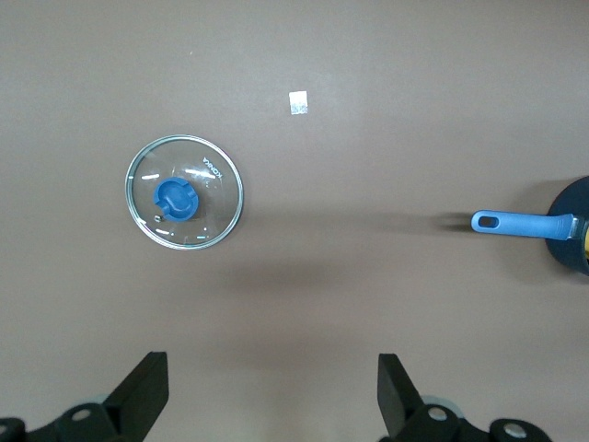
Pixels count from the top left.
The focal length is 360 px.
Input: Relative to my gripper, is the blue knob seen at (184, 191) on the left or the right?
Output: left
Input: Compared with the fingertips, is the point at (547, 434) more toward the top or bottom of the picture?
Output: bottom
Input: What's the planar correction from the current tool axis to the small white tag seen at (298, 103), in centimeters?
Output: 1.1 to the right, then 20.7 up
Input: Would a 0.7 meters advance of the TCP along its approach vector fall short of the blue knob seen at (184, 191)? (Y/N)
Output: N
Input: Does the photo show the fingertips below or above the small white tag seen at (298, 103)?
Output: below
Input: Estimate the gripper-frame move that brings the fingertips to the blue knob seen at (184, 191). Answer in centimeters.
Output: 15.0 to the left, then 7.9 up, then 34.9 forward
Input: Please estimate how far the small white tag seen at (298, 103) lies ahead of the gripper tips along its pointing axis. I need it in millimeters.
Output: 374
